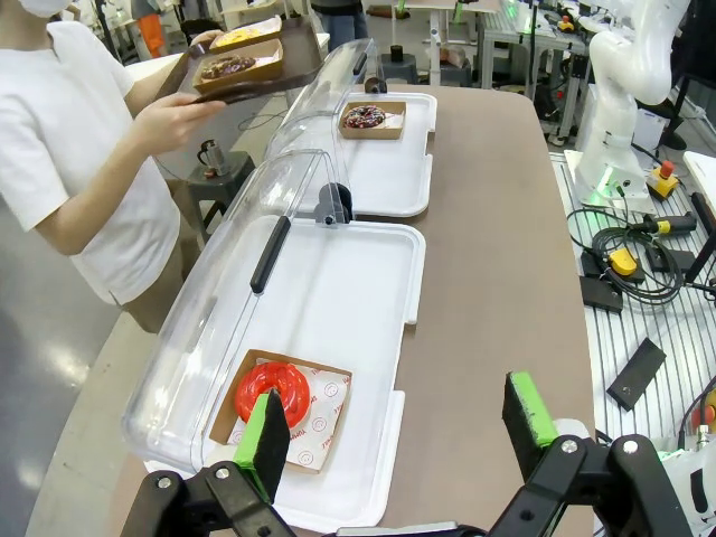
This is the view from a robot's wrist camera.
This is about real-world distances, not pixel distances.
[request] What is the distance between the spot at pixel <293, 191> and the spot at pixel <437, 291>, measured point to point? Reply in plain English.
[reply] It comes to 253 mm.
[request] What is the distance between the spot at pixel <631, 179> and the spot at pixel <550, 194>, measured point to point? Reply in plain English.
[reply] It comes to 355 mm.
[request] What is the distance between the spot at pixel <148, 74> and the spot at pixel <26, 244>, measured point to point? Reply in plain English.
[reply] It comes to 1674 mm.
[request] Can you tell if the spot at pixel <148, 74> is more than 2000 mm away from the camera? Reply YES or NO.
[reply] NO
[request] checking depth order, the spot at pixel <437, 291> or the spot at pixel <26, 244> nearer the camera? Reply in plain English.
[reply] The spot at pixel <437, 291> is nearer.
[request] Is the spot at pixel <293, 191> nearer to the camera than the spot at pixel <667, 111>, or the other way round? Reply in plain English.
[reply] The spot at pixel <293, 191> is nearer.
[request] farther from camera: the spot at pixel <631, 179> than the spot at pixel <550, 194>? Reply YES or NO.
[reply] YES
